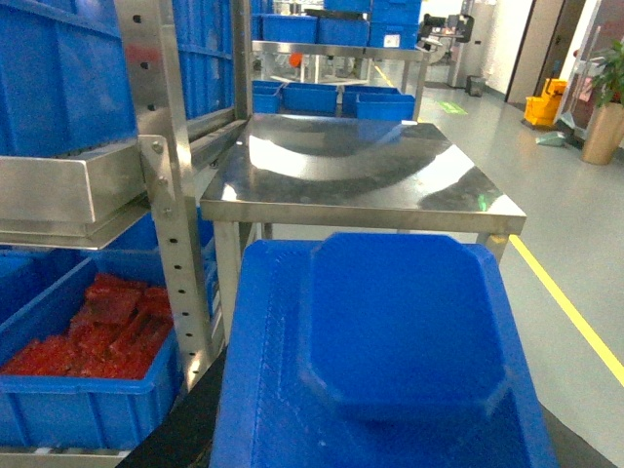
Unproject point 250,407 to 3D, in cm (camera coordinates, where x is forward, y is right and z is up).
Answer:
(6.6, -1.2, -2.7)

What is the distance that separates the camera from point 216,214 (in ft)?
2.136

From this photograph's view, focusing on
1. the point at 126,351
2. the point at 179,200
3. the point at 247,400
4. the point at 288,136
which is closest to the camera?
the point at 247,400

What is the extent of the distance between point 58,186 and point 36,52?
0.177 meters

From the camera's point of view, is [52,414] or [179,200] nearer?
[179,200]

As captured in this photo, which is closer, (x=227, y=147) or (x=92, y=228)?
(x=92, y=228)

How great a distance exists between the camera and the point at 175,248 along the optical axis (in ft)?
2.001

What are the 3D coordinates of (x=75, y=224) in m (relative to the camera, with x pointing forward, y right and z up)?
(0.448, -0.281, 0.021)

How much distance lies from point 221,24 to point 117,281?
742mm

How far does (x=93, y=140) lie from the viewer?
583 mm

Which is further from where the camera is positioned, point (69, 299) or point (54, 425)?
point (69, 299)

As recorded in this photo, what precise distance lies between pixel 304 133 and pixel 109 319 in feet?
2.193

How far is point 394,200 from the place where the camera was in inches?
27.50

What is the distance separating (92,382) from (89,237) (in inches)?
12.82

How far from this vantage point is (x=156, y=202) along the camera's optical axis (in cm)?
56.4

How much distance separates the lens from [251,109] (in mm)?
1152

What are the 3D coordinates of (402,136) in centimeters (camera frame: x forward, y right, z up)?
(106.8, 21.9, 29.2)

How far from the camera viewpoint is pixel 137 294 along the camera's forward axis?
3.293 ft

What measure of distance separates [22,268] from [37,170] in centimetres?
79.8

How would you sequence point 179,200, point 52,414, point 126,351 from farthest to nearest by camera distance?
1. point 126,351
2. point 52,414
3. point 179,200

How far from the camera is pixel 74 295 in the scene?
992 mm

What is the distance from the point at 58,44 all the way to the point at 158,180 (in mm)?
198

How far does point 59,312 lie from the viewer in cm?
93.1
